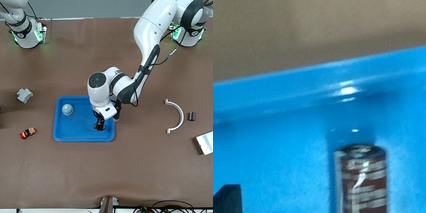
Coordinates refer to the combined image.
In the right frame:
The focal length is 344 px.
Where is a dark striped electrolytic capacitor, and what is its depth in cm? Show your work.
Position in the image: (361, 205)
Edges: (337, 206), (388, 204)
Apparent size = √((388 − 337)² + (206 − 204)²) = 51 px
Real size ≈ 2.8 cm
Depth = focal length × real size ÷ apparent size = 344 × 2.8 ÷ 51 = 18.9 cm
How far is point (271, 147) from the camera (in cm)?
19.5
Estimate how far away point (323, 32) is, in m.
0.197
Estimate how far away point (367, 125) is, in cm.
20.4
